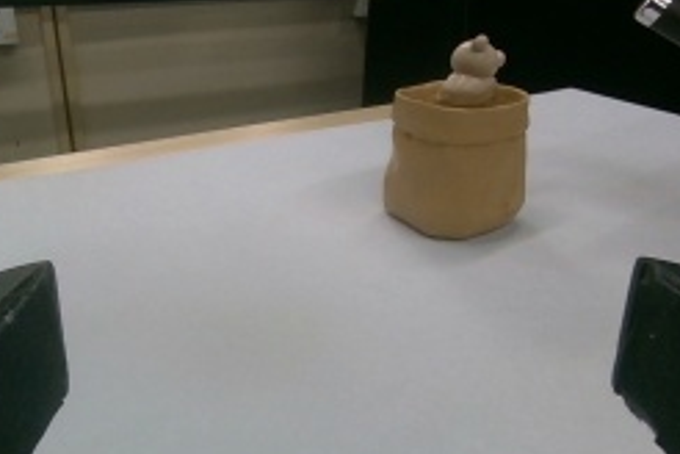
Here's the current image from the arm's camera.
Seen from the camera, the holder lies at a depth of 324 mm.
The estimated width of the holder is 74 mm.
